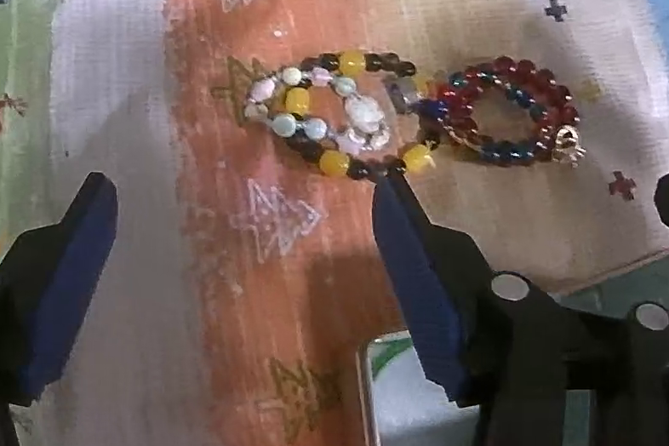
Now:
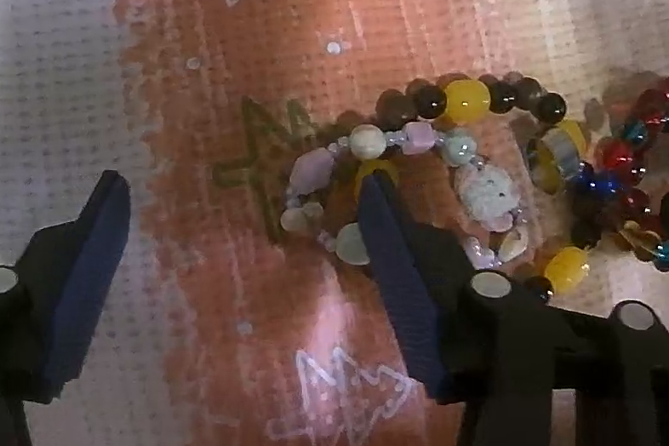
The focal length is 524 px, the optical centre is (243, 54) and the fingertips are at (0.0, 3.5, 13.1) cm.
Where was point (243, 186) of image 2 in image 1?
[226, 98]
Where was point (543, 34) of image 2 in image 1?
[405, 31]
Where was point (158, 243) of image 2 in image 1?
[178, 123]
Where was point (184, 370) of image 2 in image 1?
[186, 184]
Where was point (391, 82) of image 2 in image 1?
[310, 53]
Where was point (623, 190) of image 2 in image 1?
[457, 117]
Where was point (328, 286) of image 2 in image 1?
[269, 150]
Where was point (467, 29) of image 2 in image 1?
[356, 28]
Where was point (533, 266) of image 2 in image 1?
[395, 156]
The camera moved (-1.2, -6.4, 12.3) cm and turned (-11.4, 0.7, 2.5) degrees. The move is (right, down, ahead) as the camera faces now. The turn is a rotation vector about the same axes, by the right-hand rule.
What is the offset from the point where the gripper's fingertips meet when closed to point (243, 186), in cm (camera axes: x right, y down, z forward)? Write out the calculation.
Same point in image 1: (226, 98)
Lens distortion: small
Without the rotation = (226, 98) rotated by (11.4, -0.7, -2.5) degrees = (219, -6)
Disparity in y = -6 - 186 = -192 px
Pixels from centre = -6 - 54 = -60 px
Depth = (focal length * move down - pixels from centre * move ahead) / disparity = (524 * (-6.4) - (-60) * 12.3) / (-192) = (-3353.6 - (-738)) / (-192) = -2615.6 / (-192) = 13.6 cm
Right of the camera = (x - centre x) * depth / focal length = (243 - 243) * 13.6 / 524 = 0.0 cm
Down from the camera = (y - centre y) * depth / focal length = (186 - 54) * 13.6 / 524 = 3.4 cm
Offset = (right, down, depth) - fingertips = (0.0, 3.4, 13.6) - (0.0, 3.5, 13.1) = (0.0, -0.1, 0.5) cm
Between the fingers? maybe
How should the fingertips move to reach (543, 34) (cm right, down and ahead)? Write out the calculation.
Same point in image 1: (405, 31)
Lens distortion: too large to triangulate
Estimated depth: about 14.4 cm
Right of the camera: about 9.3 cm
Down from the camera: about -0.6 cm
Offset = (right, down, depth) - fingertips = (9.3, -0.6, 14.4) - (0.0, 3.5, 13.1) = (9.3, -4.1, 1.3) cm
Between the fingers? no
